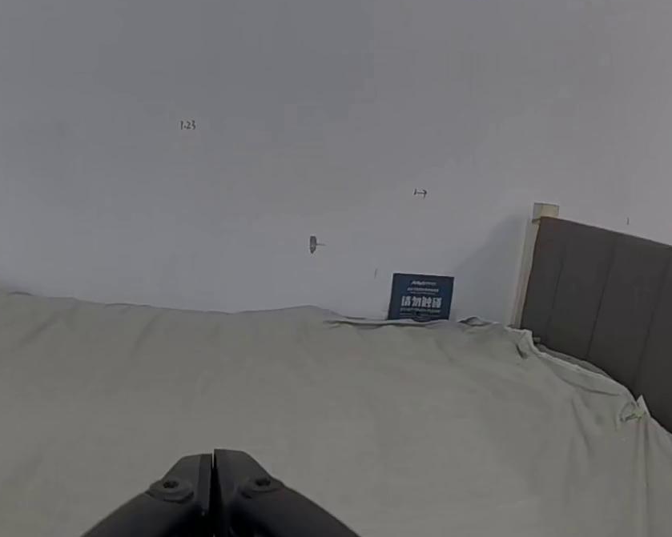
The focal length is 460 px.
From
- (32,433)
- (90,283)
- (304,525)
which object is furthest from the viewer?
(90,283)

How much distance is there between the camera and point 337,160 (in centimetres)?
113.0

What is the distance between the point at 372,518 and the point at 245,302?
78.8cm

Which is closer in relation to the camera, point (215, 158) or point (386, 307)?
point (215, 158)

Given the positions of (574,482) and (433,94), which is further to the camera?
(433,94)

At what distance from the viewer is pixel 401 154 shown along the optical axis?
115.2cm

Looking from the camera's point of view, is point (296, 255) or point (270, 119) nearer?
point (270, 119)

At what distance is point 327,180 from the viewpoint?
1137 millimetres

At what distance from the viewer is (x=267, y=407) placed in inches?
25.69

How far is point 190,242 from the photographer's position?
43.79 inches

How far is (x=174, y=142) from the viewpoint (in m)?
1.05

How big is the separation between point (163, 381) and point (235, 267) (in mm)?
504

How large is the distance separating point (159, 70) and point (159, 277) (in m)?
0.54

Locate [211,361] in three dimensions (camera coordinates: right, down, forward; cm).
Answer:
(-21.9, 16.9, 78.6)

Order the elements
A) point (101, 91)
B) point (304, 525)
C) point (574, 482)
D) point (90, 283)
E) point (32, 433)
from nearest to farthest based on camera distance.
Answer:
point (304, 525), point (32, 433), point (574, 482), point (101, 91), point (90, 283)

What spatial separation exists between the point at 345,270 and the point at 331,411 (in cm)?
56.7

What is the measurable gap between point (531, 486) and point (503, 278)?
81.7cm

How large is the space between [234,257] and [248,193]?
168mm

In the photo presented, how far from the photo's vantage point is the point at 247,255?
3.748ft

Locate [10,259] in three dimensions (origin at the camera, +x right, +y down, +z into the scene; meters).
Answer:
(-0.898, -0.022, 1.039)

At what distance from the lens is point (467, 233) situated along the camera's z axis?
122.3 centimetres

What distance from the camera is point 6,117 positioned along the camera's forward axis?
3.143 feet

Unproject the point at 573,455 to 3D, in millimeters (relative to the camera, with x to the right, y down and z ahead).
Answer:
(351, 259, 575)
